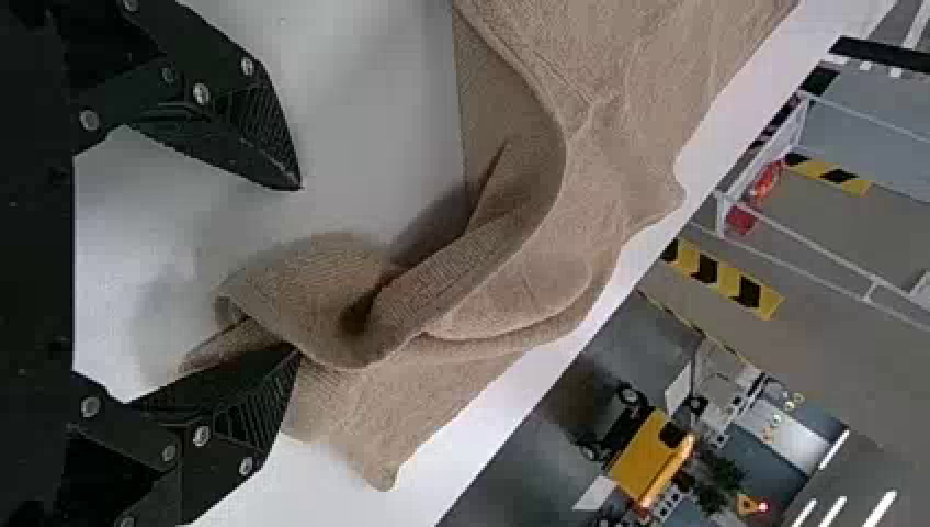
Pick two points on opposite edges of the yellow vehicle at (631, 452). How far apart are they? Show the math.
Physical span ≈ 69.7 cm
Opposite edges: (611, 478), (661, 414)
Span in pixels = √((661 - 611)² + (478 - 414)²) = 81 px
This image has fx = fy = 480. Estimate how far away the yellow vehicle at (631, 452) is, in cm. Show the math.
Depth = focal length × physical span / span in pixels = 480 × 69.7 / 81 = 413.0 cm
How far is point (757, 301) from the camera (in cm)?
193.8
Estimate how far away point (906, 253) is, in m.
1.795
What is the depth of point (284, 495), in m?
0.308
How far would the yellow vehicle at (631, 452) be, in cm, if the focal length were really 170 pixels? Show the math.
Depth = focal length × physical span / span in pixels = 170 × 69.7 / 81 = 146.3 cm
